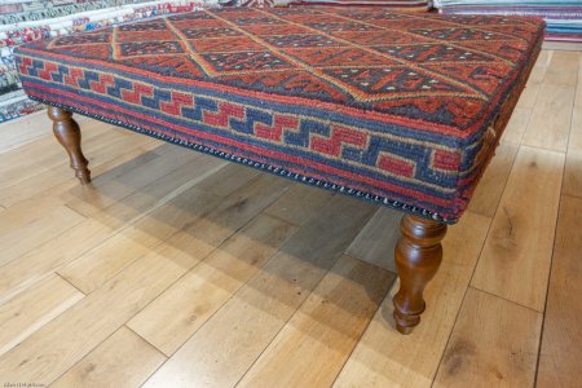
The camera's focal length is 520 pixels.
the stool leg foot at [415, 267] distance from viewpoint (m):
0.900
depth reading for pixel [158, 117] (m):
1.082
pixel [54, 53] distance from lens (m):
1.234
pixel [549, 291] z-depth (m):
1.065
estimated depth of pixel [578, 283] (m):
1.079
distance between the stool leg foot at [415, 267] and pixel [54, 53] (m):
0.960
